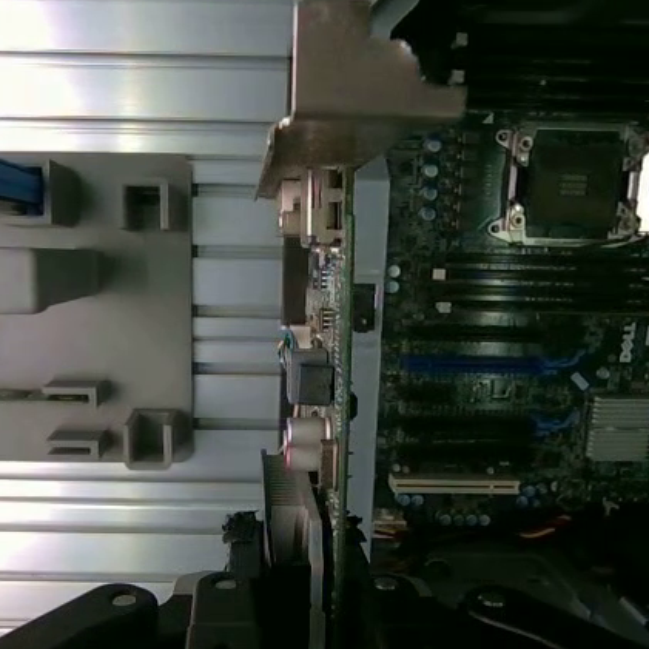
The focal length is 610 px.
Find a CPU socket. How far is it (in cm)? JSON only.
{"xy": [572, 174], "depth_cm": 37.7}
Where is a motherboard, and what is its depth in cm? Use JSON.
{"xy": [569, 318], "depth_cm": 39.5}
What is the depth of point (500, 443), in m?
0.412
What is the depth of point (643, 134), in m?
0.370
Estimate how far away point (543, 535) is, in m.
0.386
